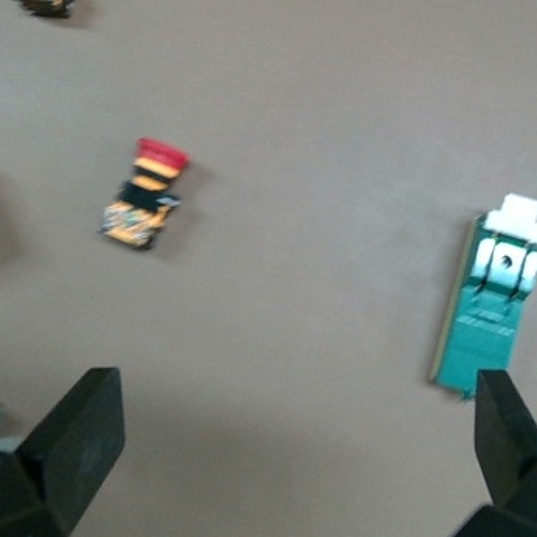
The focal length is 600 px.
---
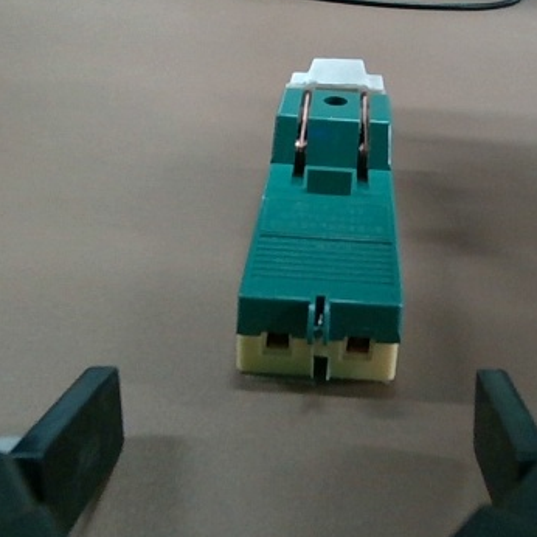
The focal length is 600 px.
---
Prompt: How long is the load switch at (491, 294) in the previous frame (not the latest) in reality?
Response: 13.9 cm

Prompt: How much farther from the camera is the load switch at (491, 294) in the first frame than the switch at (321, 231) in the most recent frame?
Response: 22.7 cm

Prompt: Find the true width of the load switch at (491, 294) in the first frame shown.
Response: 4.7 cm

